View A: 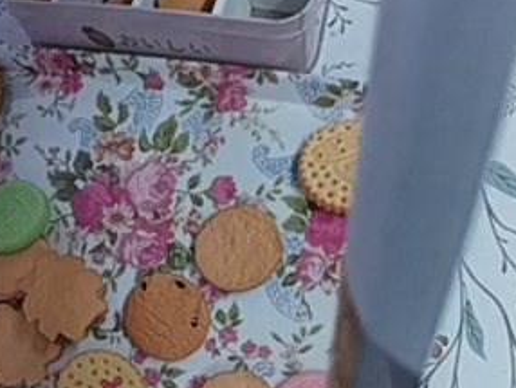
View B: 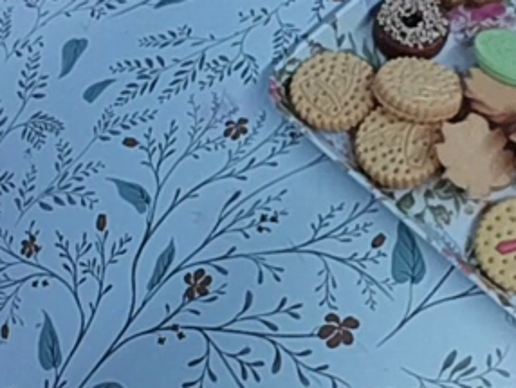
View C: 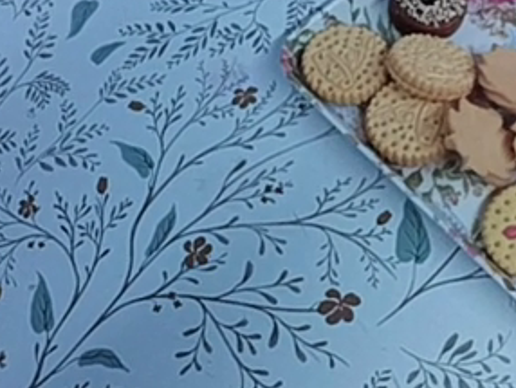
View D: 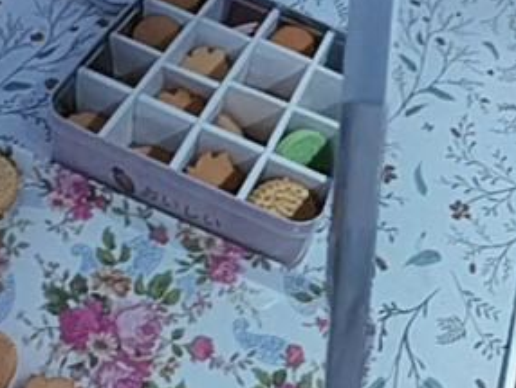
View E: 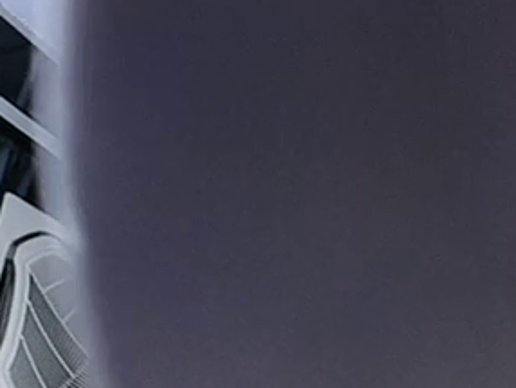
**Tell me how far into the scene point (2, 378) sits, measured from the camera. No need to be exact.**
about 1751 mm

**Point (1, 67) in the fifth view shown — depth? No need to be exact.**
about 2006 mm

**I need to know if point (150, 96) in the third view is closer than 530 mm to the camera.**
yes

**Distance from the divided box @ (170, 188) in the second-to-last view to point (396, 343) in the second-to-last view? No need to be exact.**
about 168 mm

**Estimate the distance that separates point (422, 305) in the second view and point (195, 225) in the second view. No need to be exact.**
about 125 mm

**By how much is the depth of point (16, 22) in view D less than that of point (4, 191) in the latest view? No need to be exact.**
1768 mm

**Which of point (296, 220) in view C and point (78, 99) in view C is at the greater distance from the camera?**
point (78, 99) in view C

